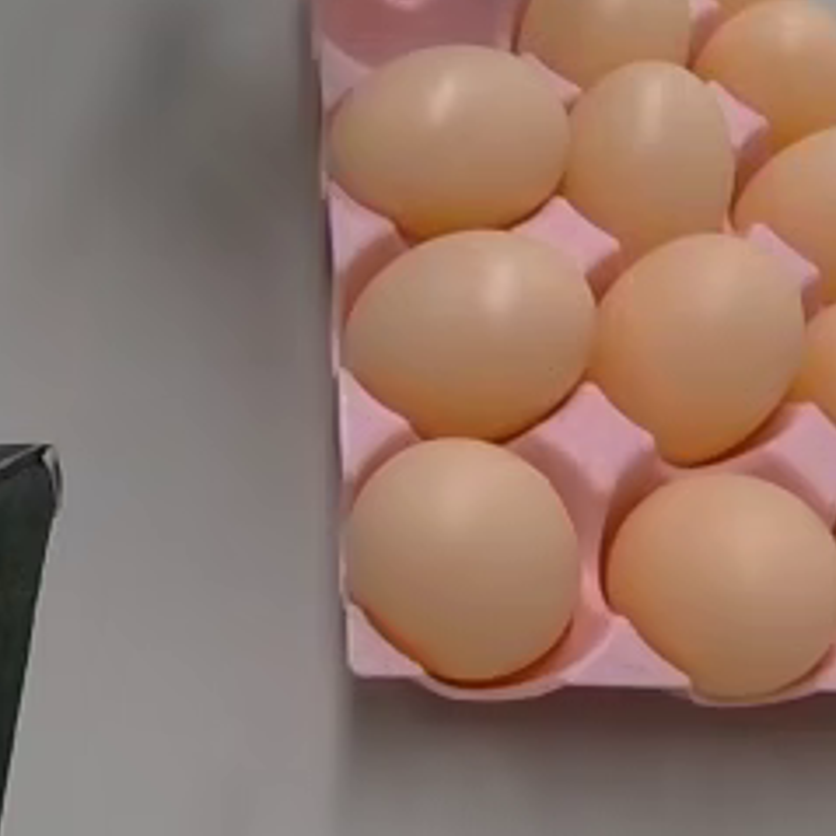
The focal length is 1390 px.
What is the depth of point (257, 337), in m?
0.30
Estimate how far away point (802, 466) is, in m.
0.26
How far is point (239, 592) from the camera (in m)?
0.26
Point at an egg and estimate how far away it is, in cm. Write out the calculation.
Pixel: (459, 543)
Endpoints: (377, 468), (555, 646)
Apparent span = sqrt((555 - 377)^2 + (646 - 468)^2) = 252 px
True span ≈ 4.2 cm
Depth = focal length * true span / apparent span = 1390 * 4.2 / 252 = 23.2 cm
